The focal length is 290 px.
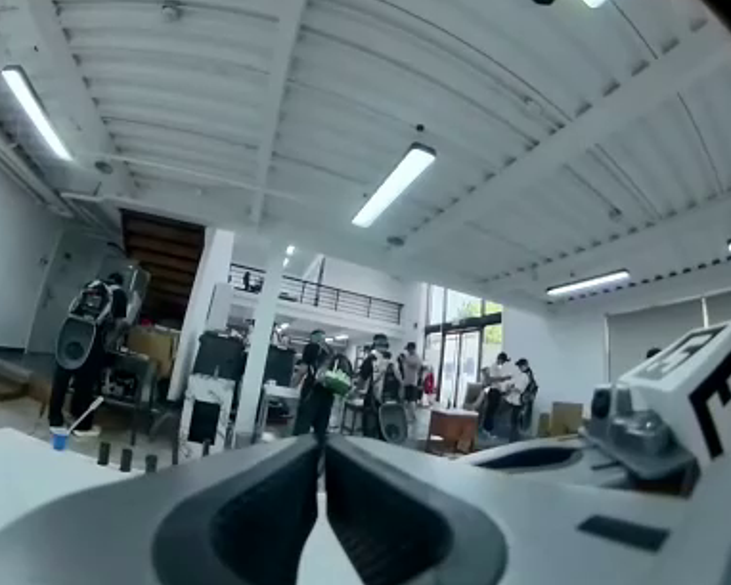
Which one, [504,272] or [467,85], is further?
[504,272]

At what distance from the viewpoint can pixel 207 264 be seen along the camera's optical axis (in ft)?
11.181

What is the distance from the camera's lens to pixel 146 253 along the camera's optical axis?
11.942 feet

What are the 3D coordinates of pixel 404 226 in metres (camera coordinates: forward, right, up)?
(3.465, 0.482, 0.798)

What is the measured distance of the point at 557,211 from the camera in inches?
106.79

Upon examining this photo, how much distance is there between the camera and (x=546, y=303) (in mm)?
5191

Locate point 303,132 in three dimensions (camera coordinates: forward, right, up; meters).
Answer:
(2.119, -0.474, 1.301)

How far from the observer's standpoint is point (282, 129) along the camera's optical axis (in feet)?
6.803

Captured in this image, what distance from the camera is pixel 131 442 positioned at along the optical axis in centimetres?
200.2

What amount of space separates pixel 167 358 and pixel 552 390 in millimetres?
6242

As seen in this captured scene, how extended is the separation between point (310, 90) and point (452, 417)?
4.127 m

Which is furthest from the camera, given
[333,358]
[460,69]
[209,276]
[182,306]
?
[182,306]

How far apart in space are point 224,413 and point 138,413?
3.250 feet

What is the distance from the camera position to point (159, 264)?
3814 mm

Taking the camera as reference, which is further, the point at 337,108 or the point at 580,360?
the point at 580,360

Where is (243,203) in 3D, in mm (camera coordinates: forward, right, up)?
(3219, -1459, 1100)

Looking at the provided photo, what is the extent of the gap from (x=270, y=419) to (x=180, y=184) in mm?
3116

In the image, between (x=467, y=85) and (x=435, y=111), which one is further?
(x=435, y=111)

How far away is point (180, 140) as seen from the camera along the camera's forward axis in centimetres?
215.9

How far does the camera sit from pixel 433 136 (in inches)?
81.21

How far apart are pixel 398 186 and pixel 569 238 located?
93.52 inches

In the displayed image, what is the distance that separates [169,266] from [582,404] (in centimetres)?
739.1

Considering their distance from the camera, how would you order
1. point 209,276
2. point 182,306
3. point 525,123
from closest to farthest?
point 525,123
point 209,276
point 182,306
